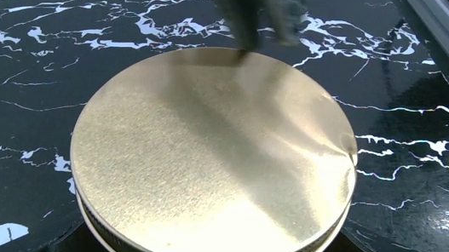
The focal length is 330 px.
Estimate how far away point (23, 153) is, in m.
0.170
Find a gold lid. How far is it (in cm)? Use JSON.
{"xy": [214, 163], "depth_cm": 8.8}
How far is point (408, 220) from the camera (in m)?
0.158
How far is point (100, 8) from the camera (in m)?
0.259
